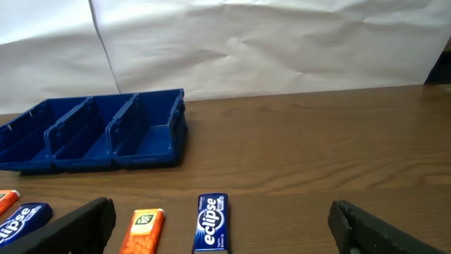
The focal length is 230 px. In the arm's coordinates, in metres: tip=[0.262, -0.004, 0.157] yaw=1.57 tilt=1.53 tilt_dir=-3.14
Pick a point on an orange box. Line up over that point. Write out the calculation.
Orange box: pixel (139, 243)
Where the gripper would land: below the image
Gap right in the image ~ -0.108 m
Gap up in the image ~ 0.080 m
Image right, in the arm's axes = (cos(yaw), sin(yaw)) = (cos(1.57), sin(1.57)) = (0.001, 1.000)
Image up, in the arm's axes = (-sin(yaw), cos(yaw)) = (-1.000, 0.001)
Move = gap right * image right + gap up * image up = -0.108 * (0.001, 1.000) + 0.080 * (-1.000, 0.001) = (-0.080, -0.108) m
Target = tip + move = (0.262, -0.004) + (-0.080, -0.108) = (0.182, -0.112) m
Distance to move = sqrt((-0.080)**2 + (-0.108)**2) = 0.134 m
Lined up already (within 0.02 m)? 0.134 >= 0.02, so no
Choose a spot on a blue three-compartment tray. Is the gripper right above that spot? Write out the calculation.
Blue three-compartment tray: pixel (77, 140)
Where the gripper would land: below the image
Gap right in the image ~ -0.281 m
Gap up in the image ~ 0.269 m
Image right, in the arm's axes = (cos(yaw), sin(yaw)) = (cos(1.57), sin(1.57)) = (0.001, 1.000)
Image up, in the arm's axes = (-sin(yaw), cos(yaw)) = (-1.000, 0.001)
Move = gap right * image right + gap up * image up = -0.281 * (0.001, 1.000) + 0.269 * (-1.000, 0.001) = (-0.269, -0.281) m
Target = tip + move = (0.262, -0.004) + (-0.269, -0.281) = (-0.007, -0.285) m
Distance to move = sqrt((-0.269)**2 + (-0.281)**2) = 0.389 m
Lined up (within 0.02 m)? 0.389 >= 0.02, so no
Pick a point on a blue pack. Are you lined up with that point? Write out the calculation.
Blue pack: pixel (212, 228)
Where the gripper would land: below the image
Gap right in the image ~ -0.028 m
Gap up in the image ~ 0.094 m
Image right, in the arm's axes = (cos(yaw), sin(yaw)) = (cos(1.57), sin(1.57)) = (0.001, 1.000)
Image up, in the arm's axes = (-sin(yaw), cos(yaw)) = (-1.000, 0.001)
Move = gap right * image right + gap up * image up = -0.028 * (0.001, 1.000) + 0.094 * (-1.000, 0.001) = (-0.094, -0.028) m
Target = tip + move = (0.262, -0.004) + (-0.094, -0.028) = (0.168, -0.032) m
Distance to move = sqrt((-0.094)**2 + (-0.028)**2) = 0.098 m
Lined up (within 0.02 m)? 0.098 >= 0.02, so no
